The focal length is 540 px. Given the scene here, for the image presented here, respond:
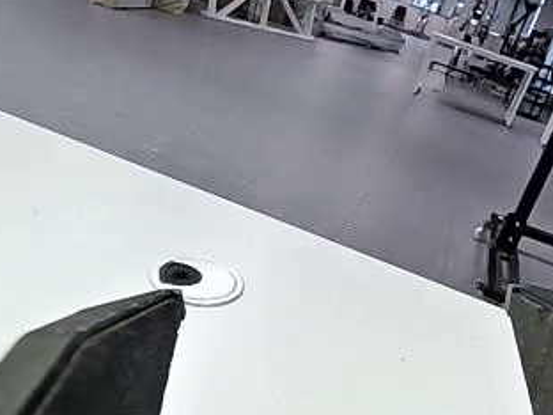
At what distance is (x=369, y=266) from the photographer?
42.3 centimetres

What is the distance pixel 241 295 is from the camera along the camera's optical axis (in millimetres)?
347

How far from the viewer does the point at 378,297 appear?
38.4cm

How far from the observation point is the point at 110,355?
75 mm

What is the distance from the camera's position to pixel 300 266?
399 millimetres

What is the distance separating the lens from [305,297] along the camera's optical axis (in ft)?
1.19

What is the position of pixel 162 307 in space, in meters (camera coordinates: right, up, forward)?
(-0.020, -0.018, 0.094)

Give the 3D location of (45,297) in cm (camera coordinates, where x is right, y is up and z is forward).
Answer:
(-12.4, -4.9, 30.3)

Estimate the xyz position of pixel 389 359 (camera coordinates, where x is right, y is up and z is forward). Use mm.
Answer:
(69, -93, 316)

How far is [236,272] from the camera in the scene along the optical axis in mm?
372

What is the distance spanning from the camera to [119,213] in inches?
16.12

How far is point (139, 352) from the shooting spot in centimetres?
8.4
